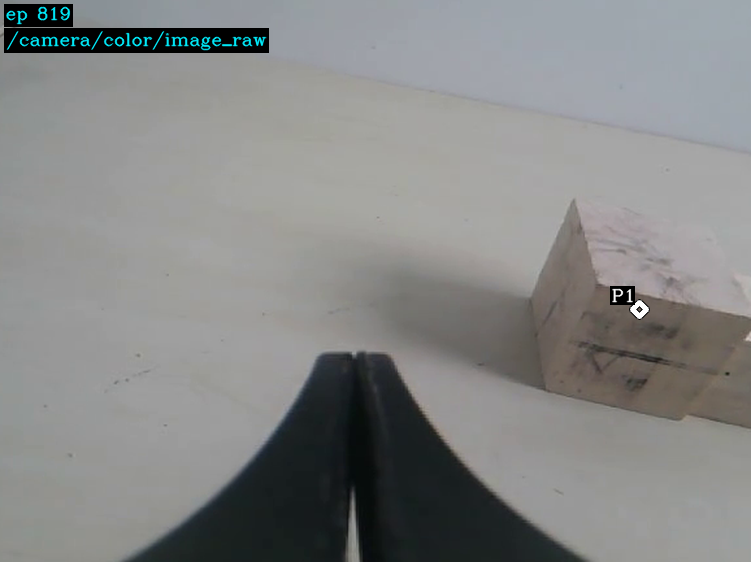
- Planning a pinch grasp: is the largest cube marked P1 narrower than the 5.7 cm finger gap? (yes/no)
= no
